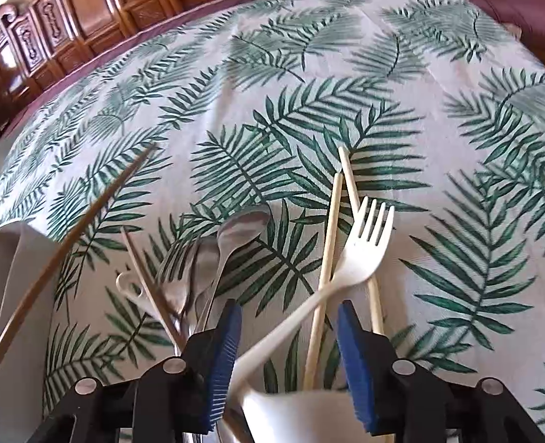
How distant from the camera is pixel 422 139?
188 millimetres

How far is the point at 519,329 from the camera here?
0.11m

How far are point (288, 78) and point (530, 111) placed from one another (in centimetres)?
22.5

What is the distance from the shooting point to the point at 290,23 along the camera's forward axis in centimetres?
33.9

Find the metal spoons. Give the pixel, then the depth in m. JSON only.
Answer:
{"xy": [232, 242], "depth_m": 0.174}

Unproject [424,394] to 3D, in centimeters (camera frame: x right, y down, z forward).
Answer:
(3.8, 4.4, 6.1)

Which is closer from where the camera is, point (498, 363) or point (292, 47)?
point (498, 363)

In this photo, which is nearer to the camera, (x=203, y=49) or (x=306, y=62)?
(x=306, y=62)

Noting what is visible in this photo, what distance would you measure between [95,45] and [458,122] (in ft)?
4.76

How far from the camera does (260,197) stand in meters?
0.20

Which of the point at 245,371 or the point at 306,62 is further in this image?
the point at 306,62

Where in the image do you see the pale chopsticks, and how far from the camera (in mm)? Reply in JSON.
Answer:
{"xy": [330, 257], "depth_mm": 163}

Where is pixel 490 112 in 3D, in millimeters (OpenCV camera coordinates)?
(171, -89, 183)

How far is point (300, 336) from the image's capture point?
14.8 centimetres

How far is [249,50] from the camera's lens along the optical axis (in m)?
0.32

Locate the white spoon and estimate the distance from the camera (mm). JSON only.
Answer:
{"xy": [315, 434], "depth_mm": 99}

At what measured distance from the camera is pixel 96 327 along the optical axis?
0.19 meters

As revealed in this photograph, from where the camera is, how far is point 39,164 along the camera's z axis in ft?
1.23

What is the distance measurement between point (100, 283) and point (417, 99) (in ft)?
0.95

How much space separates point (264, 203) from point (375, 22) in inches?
11.03
